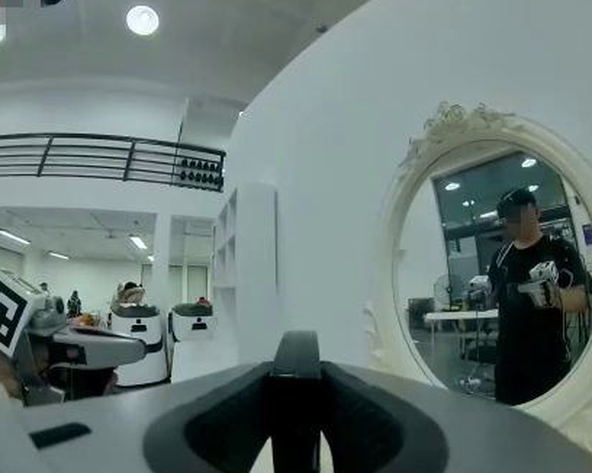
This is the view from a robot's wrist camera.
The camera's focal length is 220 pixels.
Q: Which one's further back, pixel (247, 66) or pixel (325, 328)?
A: pixel (247, 66)
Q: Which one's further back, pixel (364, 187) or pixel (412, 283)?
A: pixel (364, 187)
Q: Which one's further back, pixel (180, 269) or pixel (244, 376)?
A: pixel (180, 269)
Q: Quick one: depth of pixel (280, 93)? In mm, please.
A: about 1592 mm
